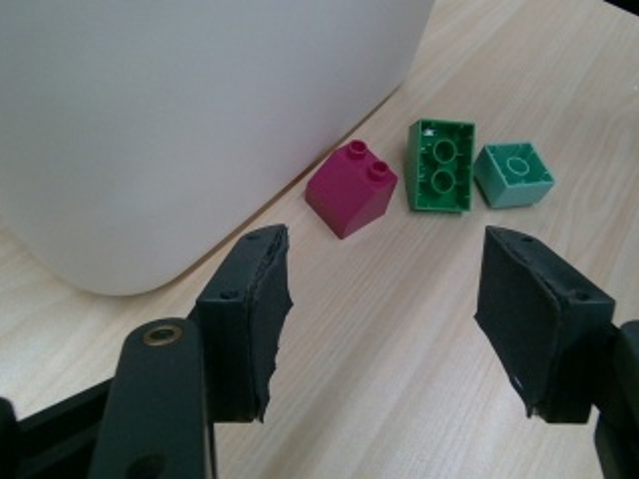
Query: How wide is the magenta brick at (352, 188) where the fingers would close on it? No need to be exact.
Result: 4 cm
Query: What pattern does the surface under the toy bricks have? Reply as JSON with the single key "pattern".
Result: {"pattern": "wood grain"}
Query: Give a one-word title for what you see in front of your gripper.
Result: Bricks
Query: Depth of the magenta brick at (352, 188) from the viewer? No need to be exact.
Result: 21 cm
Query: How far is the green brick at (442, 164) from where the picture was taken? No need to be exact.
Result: 24 cm
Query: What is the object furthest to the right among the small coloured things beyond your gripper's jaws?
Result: A teal toy brick
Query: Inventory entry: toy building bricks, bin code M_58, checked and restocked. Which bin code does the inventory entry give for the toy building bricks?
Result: Bin code M_58
